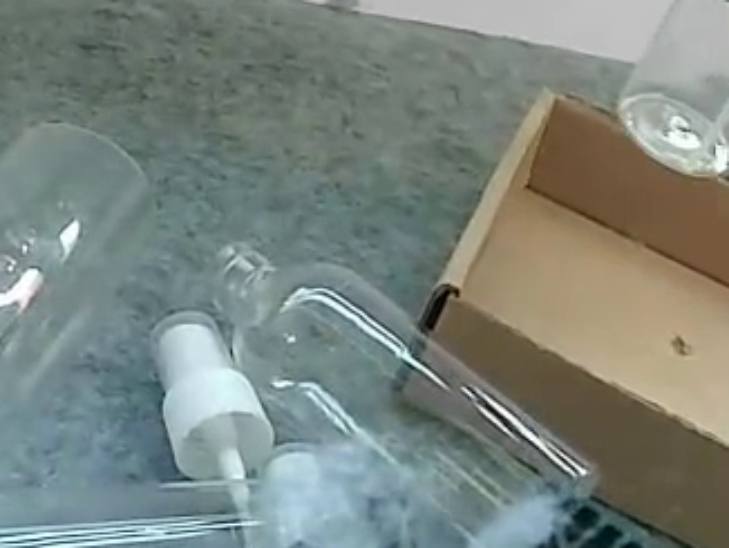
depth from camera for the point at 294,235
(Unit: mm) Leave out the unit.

331

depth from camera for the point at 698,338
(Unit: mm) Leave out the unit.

358

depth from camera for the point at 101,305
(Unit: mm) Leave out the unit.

280

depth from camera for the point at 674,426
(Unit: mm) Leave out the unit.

261

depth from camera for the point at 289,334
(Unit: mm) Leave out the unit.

292

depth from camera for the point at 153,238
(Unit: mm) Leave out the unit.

309

